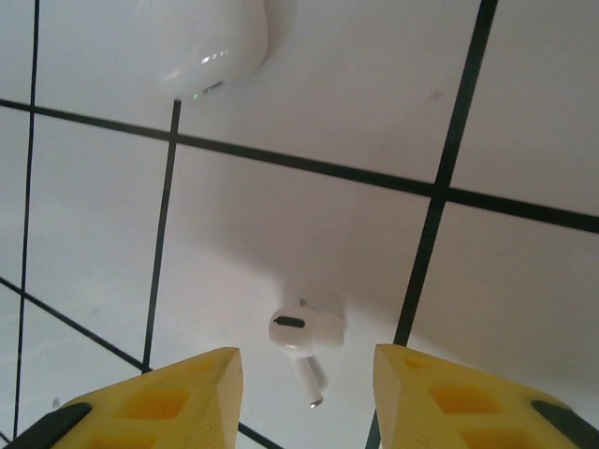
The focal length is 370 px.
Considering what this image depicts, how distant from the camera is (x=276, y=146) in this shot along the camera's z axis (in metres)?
0.121

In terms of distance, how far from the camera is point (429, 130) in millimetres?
98

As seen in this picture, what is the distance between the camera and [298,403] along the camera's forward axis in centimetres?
12.5

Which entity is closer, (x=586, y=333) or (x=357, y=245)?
(x=586, y=333)

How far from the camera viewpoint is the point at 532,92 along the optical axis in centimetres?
8.7

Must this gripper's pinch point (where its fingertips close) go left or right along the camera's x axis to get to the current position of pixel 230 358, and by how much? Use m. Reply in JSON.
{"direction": "left", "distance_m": 0.017}

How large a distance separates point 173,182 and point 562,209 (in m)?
0.125

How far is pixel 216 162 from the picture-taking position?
0.133m

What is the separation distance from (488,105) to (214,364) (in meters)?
0.089

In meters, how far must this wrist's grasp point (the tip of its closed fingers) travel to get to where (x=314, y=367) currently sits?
0.030

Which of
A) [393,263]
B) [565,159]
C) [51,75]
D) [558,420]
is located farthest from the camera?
[51,75]

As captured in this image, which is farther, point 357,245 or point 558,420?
point 357,245

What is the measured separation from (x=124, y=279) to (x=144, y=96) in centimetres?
7.8

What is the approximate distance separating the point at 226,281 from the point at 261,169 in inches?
1.68

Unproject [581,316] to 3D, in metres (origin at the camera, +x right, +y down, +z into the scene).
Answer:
(0.066, 0.021, 0.086)

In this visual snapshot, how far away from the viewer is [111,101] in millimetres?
156

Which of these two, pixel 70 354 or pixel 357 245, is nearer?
pixel 357 245

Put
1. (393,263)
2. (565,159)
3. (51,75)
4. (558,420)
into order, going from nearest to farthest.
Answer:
1. (558,420)
2. (565,159)
3. (393,263)
4. (51,75)

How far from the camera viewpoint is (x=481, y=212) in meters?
0.094

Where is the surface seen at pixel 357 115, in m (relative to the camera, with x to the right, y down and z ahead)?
(0.017, -0.033, 0.107)

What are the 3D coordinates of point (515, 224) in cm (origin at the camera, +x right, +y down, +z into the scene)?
(5.3, -0.1, 9.1)

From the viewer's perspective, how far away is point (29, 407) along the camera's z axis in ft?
0.692

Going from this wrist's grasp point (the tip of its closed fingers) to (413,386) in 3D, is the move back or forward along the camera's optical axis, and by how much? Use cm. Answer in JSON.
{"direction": "back", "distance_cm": 2.5}

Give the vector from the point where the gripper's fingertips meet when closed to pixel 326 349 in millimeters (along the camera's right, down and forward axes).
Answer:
(6, 3, 22)

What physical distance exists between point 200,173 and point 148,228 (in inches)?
1.44

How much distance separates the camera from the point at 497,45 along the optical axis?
0.089m

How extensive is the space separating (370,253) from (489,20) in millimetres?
67
